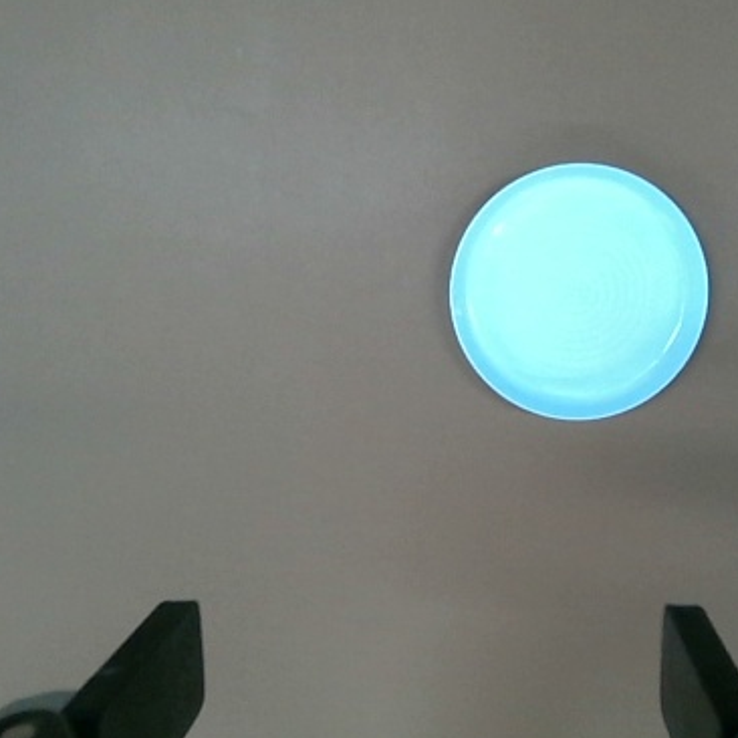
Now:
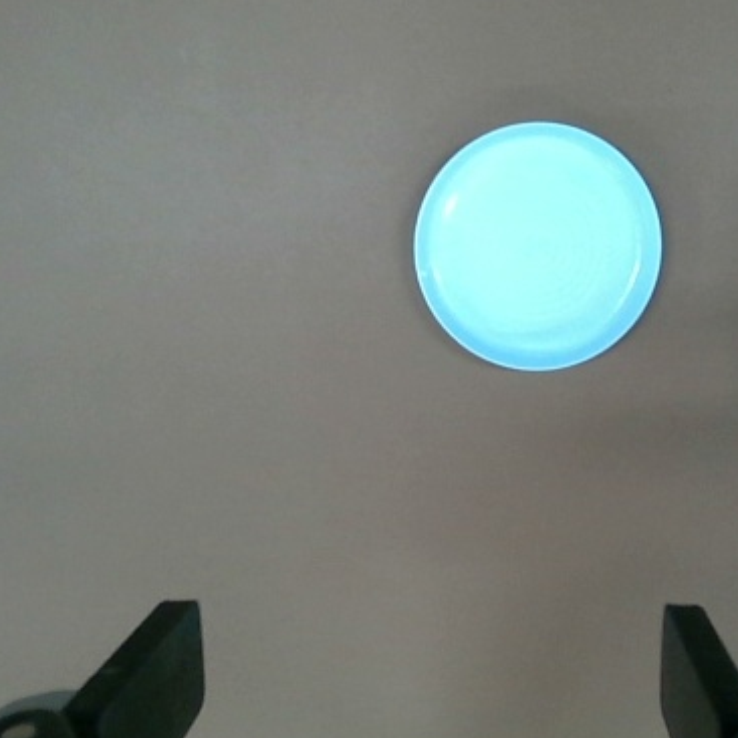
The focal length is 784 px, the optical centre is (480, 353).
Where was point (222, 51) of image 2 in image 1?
[279, 54]
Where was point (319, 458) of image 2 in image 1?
[327, 480]
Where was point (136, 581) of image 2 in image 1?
[127, 581]
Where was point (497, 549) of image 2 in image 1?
[498, 596]
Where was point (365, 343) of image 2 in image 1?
[389, 369]
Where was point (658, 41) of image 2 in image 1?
[729, 93]
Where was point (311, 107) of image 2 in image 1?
[362, 122]
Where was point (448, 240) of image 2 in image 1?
[486, 274]
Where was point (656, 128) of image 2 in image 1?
[716, 182]
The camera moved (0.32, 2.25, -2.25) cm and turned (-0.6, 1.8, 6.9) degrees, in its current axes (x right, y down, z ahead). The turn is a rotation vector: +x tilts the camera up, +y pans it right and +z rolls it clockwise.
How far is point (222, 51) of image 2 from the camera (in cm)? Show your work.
Same point in image 1: (279, 54)
Lens distortion: small
Corrected for the turn = (279, 54) rotated by (0.6, -1.8, -6.9) degrees = (216, 70)
Shift in y = 70 - 51 = 19 px
Pixels from centre = 70 - 353 = -283 px
Depth = (focal length * move down - pixels from centre * move ahead) / shift = (784 * 2.25 - (-283) * (-2.25)) / 19 = (1764 - 636.75) / 19 = 1127.25 / 19 = 59.3 cm
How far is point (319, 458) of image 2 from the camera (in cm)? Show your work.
Same point in image 1: (327, 480)
Lens distortion: small
Corrected for the turn = (327, 480) rotated by (0.6, -1.8, -6.9) degrees = (318, 491)
Shift in y = 491 - 458 = 33 px
Pixels from centre = 491 - 353 = 138 px
Depth = (focal length * move down - pixels from centre * move ahead) / shift = (784 * 2.25 - 138 * (-2.25)) / 33 = (1764 - (-310.5)) / 33 = 2074.5 / 33 = 62.9 cm
